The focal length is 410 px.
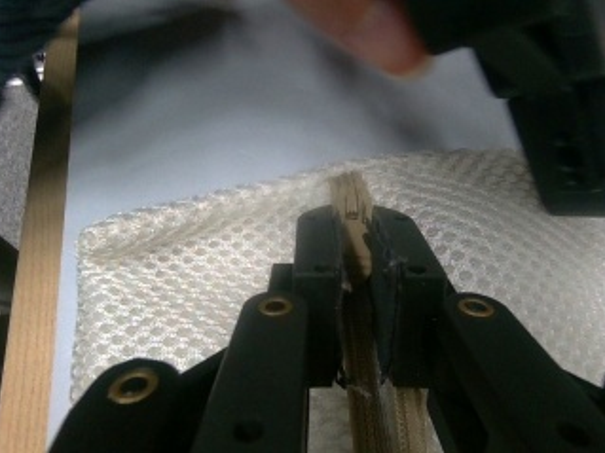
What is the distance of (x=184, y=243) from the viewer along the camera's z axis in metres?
0.101

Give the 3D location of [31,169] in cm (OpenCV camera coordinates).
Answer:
(-10.6, -2.2, 16.2)

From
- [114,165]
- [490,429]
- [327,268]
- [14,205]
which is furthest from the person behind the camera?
[14,205]

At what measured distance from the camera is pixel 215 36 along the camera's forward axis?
159 mm

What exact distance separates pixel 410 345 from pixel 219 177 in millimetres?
82

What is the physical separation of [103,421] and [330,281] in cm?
4.1

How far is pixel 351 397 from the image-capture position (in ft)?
0.294

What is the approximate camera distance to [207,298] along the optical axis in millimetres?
96

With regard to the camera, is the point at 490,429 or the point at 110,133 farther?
the point at 110,133

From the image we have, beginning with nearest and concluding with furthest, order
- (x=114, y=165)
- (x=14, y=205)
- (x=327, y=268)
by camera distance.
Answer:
(x=327, y=268) < (x=114, y=165) < (x=14, y=205)

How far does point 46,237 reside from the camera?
0.483 ft

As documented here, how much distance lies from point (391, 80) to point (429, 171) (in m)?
0.054

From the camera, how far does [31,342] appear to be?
0.131 m

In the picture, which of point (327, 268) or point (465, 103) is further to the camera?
point (465, 103)

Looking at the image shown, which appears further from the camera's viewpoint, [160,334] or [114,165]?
[114,165]

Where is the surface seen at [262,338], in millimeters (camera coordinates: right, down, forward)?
(-6, 17, 64)

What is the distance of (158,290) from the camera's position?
0.096m

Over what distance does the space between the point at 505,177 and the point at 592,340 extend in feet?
0.163

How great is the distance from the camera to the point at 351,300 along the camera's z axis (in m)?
0.094

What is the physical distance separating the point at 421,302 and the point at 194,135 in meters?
0.099

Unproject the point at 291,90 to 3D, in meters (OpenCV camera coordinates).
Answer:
(-0.004, -0.048, 0.146)

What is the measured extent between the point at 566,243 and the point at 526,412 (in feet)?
0.277

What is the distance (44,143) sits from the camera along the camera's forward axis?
166 mm
